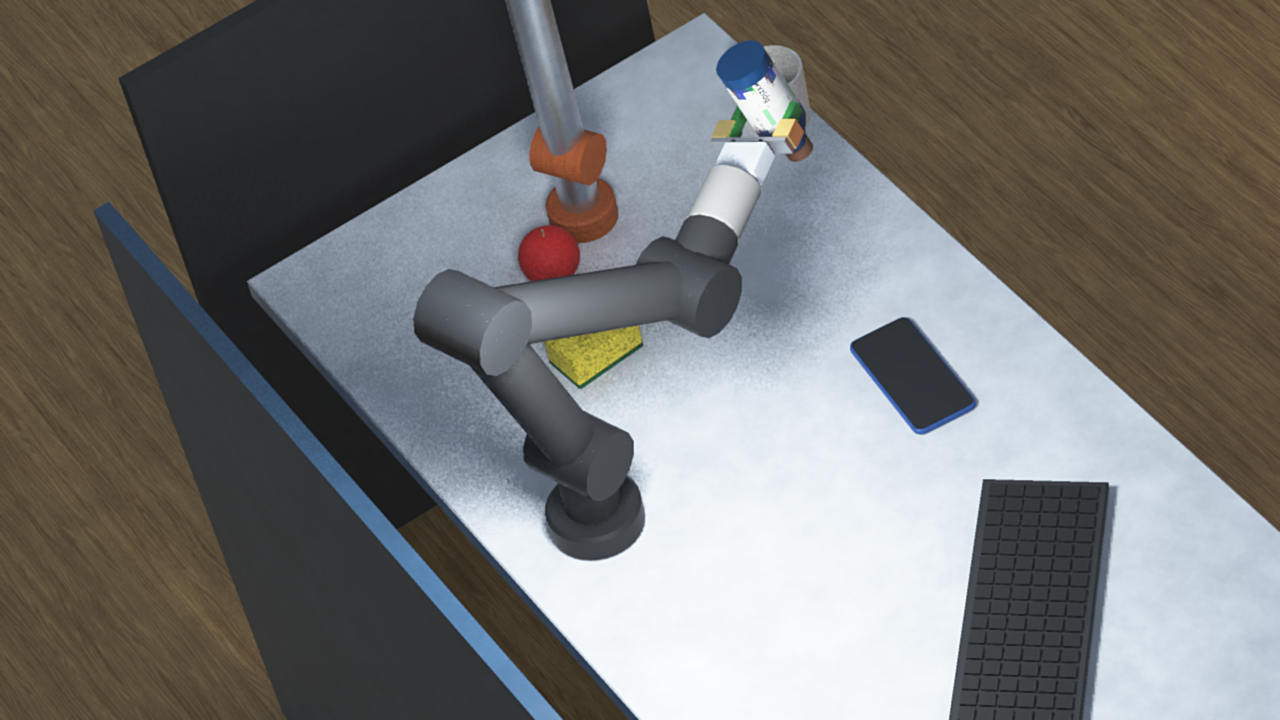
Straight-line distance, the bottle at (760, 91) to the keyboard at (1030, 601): 0.59 m.
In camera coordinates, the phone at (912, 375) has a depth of 4.24 m.
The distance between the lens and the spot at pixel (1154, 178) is 5.36 m.
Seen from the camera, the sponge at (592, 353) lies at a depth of 4.29 m.
